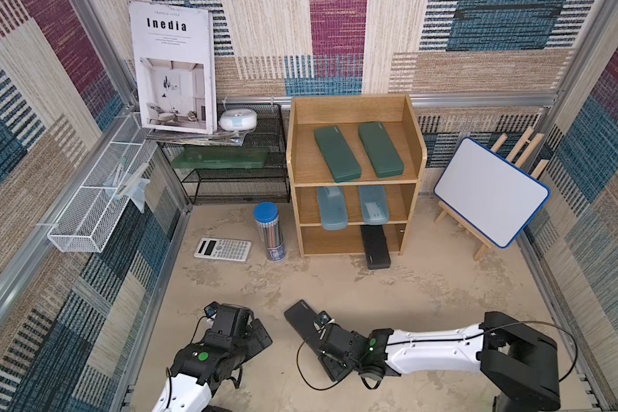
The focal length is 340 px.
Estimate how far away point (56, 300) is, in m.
0.69
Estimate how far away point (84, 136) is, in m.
0.78
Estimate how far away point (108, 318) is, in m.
0.85
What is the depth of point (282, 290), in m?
1.00
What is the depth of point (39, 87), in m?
0.66
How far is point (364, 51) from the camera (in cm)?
87.0
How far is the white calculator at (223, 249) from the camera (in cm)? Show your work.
Edges: (195, 247), (251, 251)
Physical size ≈ 18.1 cm
Size in pixels = √((251 − 195)² + (251 − 247)²) = 56 px
Depth = focal length × physical size / size in pixels = 340 × 18.1 / 56 = 109.9 cm
